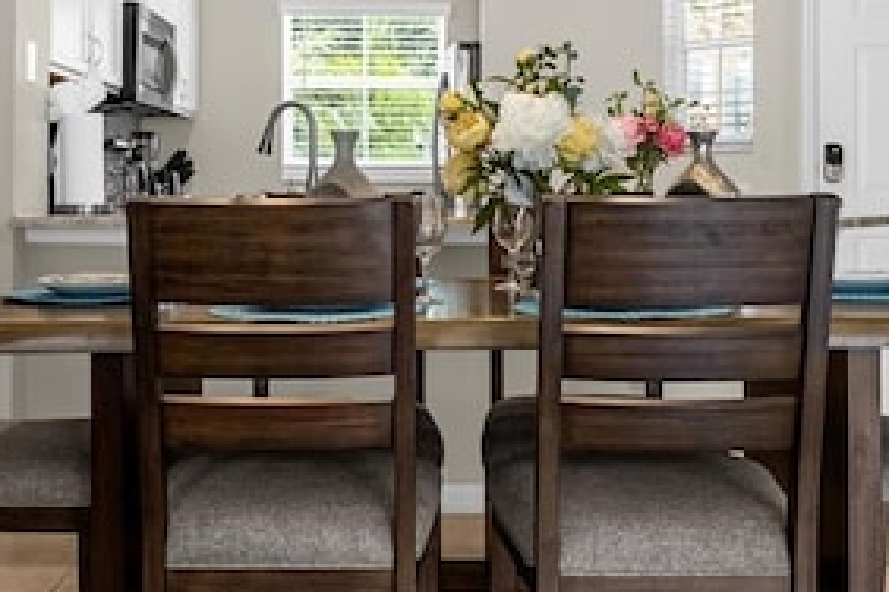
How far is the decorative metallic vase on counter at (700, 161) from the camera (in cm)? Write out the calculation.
Endpoints: (666, 191), (739, 191)
True size ≈ 14.1 cm
Apparent size = 739 − 666 = 73 px
Focal length ≈ 1250 px
Distance = focal length × true size / apparent size = 1250 × 14.1 / 73 = 241.4 cm
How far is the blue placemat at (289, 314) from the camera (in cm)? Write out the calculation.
Endpoints: (210, 314), (392, 314)
True size ≈ 26.1 cm
Apparent size = 392 − 210 = 182 px
Distance = focal length × true size / apparent size = 1250 × 26.1 / 182 = 179.3 cm
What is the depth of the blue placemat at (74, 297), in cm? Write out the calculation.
Endpoints: (3, 296), (130, 300)
True size ≈ 21.0 cm
Apparent size = √((130 − 3)² + (300 − 296)²) = 127 px
Distance = focal length × true size / apparent size = 1250 × 21.0 / 127 = 206.7 cm
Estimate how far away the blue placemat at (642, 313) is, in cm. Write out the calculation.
Endpoints: (513, 303), (731, 317)
True size ≈ 31.7 cm
Apparent size = √((731 − 513)² + (317 − 303)²) = 218 px
Distance = focal length × true size / apparent size = 1250 × 31.7 / 218 = 181.8 cm
